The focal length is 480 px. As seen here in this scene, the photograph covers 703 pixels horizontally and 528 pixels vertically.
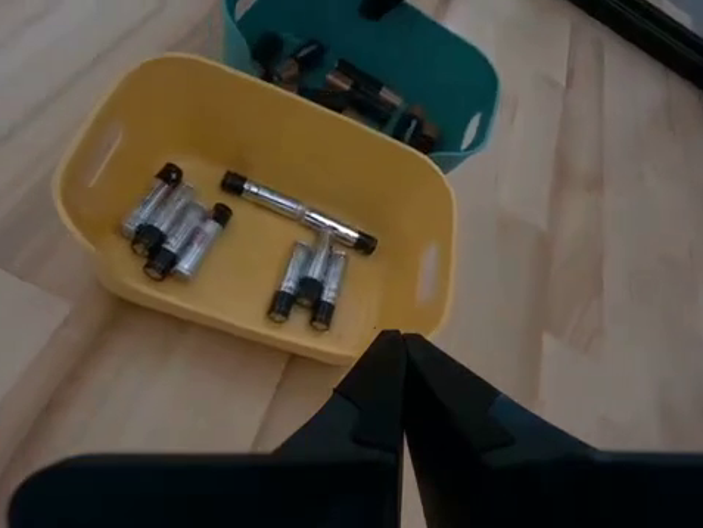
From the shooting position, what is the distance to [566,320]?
0.305 meters

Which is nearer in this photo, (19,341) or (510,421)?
(510,421)

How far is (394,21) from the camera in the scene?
0.954 ft

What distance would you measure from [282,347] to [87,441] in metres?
0.084

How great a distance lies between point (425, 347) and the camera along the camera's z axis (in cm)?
9.5

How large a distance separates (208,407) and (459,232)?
184 millimetres

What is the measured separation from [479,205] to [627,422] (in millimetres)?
162

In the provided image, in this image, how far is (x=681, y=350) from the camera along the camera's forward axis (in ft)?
1.099

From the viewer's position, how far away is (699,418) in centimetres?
31.0

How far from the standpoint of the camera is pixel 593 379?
0.291 m

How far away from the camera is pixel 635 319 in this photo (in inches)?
13.02

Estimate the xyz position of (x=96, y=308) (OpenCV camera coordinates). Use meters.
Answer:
(-0.109, 0.019, 0.204)

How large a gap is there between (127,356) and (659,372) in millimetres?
325

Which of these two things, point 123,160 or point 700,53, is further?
point 700,53

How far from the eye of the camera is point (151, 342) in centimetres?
20.6

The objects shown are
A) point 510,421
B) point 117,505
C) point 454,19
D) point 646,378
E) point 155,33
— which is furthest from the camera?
point 454,19

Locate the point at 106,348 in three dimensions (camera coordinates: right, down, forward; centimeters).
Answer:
(-10.2, 3.5, 19.8)

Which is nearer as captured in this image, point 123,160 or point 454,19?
point 123,160

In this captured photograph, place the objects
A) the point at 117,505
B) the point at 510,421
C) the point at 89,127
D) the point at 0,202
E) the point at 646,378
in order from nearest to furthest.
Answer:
the point at 117,505
the point at 510,421
the point at 89,127
the point at 0,202
the point at 646,378

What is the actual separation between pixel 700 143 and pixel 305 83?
0.444 metres

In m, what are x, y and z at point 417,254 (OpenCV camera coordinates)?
(0.034, -0.005, 0.245)

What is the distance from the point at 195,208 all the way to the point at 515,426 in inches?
8.26

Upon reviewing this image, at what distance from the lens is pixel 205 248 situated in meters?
0.231
